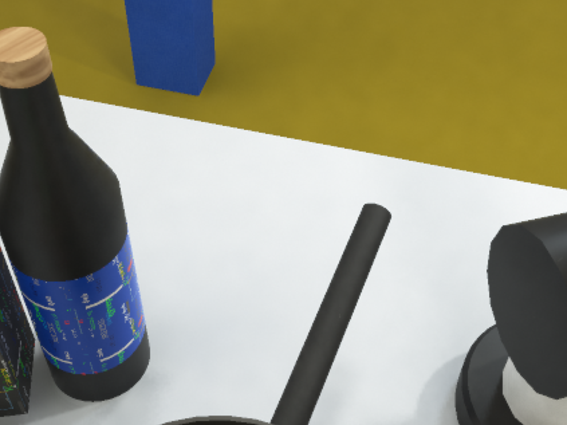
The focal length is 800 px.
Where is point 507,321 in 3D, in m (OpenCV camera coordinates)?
(0.144, 0.070, 0.510)

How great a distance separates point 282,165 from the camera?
30.74 inches

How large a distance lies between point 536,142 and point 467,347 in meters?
1.182

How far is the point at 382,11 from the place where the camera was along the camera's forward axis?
2041 mm

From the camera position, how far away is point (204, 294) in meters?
0.679

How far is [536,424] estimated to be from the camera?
1.815 ft

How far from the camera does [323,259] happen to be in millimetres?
705

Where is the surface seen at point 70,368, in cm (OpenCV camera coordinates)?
(-15.0, 10.9, 57.8)

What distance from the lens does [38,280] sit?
1.648 feet

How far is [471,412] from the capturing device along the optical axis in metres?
0.574

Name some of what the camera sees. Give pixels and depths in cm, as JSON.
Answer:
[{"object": "bottle", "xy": [65, 231], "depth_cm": 47.2}]

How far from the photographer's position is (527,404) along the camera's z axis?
55.0cm
